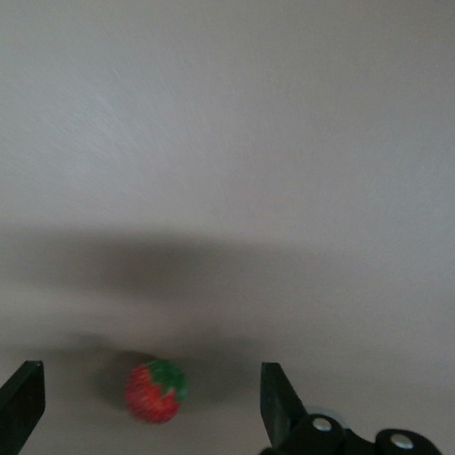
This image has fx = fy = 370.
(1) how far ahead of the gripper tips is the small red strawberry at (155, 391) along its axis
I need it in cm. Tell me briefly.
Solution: I'd say 2.8 centimetres.
